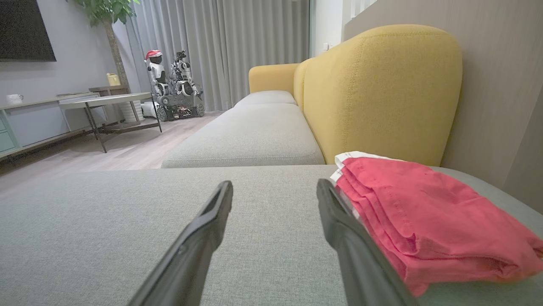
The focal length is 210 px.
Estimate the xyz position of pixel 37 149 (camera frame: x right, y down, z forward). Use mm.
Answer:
(-2450, -220, 2071)

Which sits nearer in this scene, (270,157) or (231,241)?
(231,241)

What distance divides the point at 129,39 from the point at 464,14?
4.352 m

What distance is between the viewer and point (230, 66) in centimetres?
354.7

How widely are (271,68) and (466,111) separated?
2602mm

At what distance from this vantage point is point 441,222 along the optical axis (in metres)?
0.184

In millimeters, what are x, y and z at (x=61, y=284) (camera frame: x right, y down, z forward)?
(-236, 128, 222)

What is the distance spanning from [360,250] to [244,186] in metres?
0.328

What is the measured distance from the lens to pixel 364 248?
68mm

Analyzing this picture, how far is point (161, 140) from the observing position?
2.192 metres

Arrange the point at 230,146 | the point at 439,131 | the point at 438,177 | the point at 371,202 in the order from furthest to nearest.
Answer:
the point at 230,146 → the point at 439,131 → the point at 438,177 → the point at 371,202

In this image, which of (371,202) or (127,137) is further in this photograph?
(127,137)

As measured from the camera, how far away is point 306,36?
332.7 cm

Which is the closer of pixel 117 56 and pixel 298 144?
pixel 298 144

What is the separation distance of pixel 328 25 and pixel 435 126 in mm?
2012

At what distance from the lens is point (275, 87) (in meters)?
2.826

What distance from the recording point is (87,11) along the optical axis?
253.6 centimetres

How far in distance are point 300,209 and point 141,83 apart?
4.315m

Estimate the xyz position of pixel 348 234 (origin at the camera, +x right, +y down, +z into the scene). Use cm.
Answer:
(2.8, 2.3, 7.5)

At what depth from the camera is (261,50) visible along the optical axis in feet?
11.272

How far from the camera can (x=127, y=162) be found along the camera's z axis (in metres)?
1.622

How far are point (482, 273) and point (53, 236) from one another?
512 millimetres

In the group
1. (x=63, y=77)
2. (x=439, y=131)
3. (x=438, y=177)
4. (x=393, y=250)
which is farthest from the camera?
(x=63, y=77)
